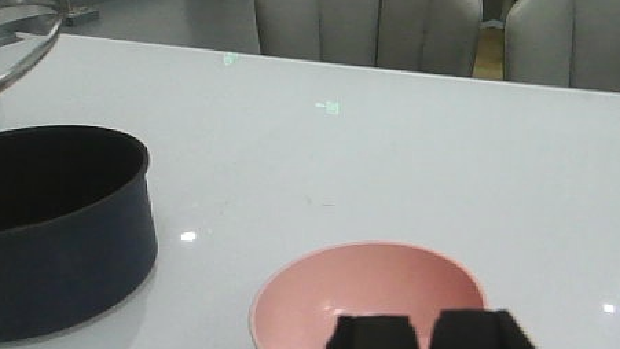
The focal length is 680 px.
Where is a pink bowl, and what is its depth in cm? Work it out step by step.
Position in the image: (355, 278)
Edge pixels: (256, 344), (466, 271)
Size in pixels = sqrt((466 - 256)^2 + (344 - 271)^2) = 222 px
Real size: about 13.5 cm
Depth = focal length * real size / size in pixels = 680 * 13.5 / 222 = 41.4 cm
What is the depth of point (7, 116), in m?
0.79
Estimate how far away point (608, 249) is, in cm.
55.2
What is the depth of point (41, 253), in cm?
41.7
